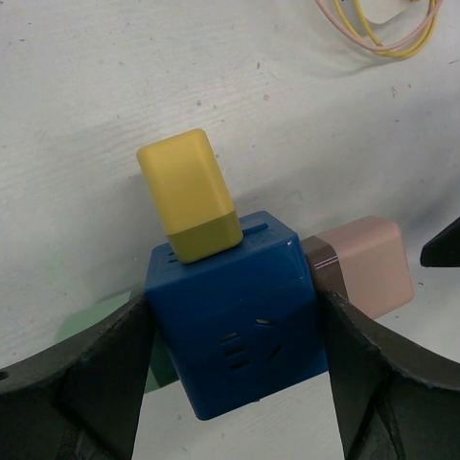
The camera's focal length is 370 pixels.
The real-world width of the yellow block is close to 0.025 meters.
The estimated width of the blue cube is 0.056 meters.
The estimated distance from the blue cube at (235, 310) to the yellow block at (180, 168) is 0.053 meters.
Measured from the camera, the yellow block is 0.127 meters away.
